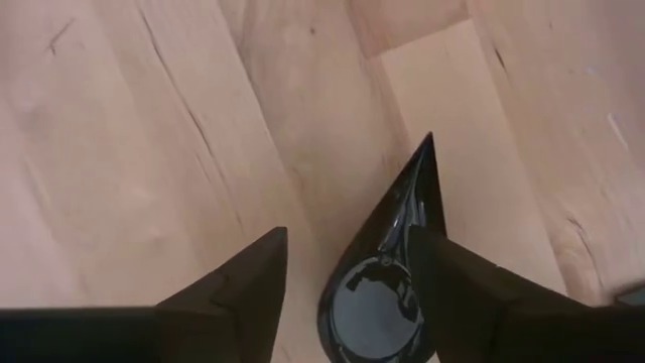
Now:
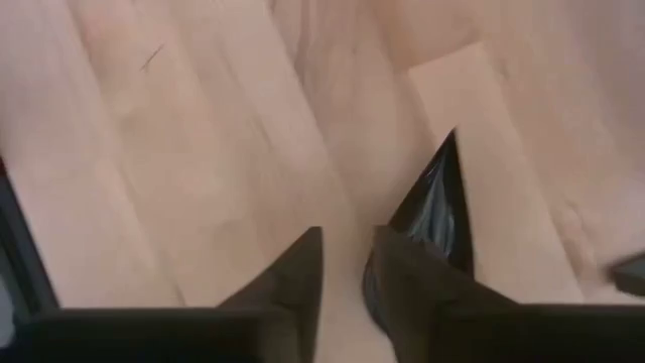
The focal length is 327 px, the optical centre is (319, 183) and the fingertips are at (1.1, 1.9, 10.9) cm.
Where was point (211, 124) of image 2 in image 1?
[136, 121]
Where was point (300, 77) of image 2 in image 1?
[245, 63]
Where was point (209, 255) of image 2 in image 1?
[137, 276]
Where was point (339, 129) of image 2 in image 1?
[293, 128]
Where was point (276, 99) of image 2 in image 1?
[216, 91]
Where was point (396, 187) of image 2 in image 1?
[363, 199]
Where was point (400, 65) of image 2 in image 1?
[369, 48]
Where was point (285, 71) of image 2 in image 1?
[227, 56]
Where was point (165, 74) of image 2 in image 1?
[78, 56]
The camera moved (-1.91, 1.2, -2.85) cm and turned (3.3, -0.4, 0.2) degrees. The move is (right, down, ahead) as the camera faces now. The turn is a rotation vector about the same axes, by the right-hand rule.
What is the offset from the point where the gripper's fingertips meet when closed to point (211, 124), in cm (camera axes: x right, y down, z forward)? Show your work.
In image 1: (136, 121)
Lens distortion: small
Corrected for the turn = (136, 121) rotated by (-3.3, 0.4, -0.2) degrees = (140, 141)
Disparity in x = 140 - 211 = -71 px
Pixels from centre = 140 - 319 = -179 px
Depth = (focal length * move right - pixels from centre * move ahead) / disparity = (327 * (-1.91) - (-179) * (-2.85)) / (-71) = (-624.57 - 510.15) / (-71) = -1134.72 / (-71) = 16.0 cm
Right of the camera = (x - centre x) * depth / focal length = (211 - 319) * 16.0 / 327 = -5.3 cm
Down from the camera = (y - centre y) * depth / focal length = (124 - 183) * 16.0 / 327 = -2.9 cm
From the fingertips = (right, down, depth) - fingertips = (-5.3, -2.9, 16.0) - (1.1, 1.9, 10.9) = (-6.4, -4.8, 5.1) cm
Between the fingers? no
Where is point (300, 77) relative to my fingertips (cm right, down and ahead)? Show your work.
In image 1: (245, 63)
Lens distortion: small
Corrected for the turn = (245, 63) rotated by (-3.3, 0.4, -0.2) degrees = (248, 84)
Disparity in x = 248 - 300 = -52 px
Pixels from centre = 248 - 319 = -71 px
Depth = (focal length * move right - pixels from centre * move ahead) / disparity = (327 * (-1.91) - (-71) * (-2.85)) / (-52) = (-624.57 - 202.35) / (-52) = -826.92 / (-52) = 15.9 cm
Right of the camera = (x - centre x) * depth / focal length = (300 - 319) * 15.9 / 327 = -0.9 cm
Down from the camera = (y - centre y) * depth / focal length = (77 - 183) * 15.9 / 327 = -5.2 cm
From the fingertips = (right, down, depth) - fingertips = (-0.9, -5.2, 15.9) - (1.1, 1.9, 10.9) = (-2.0, -7.1, 5.0) cm
Between the fingers? no
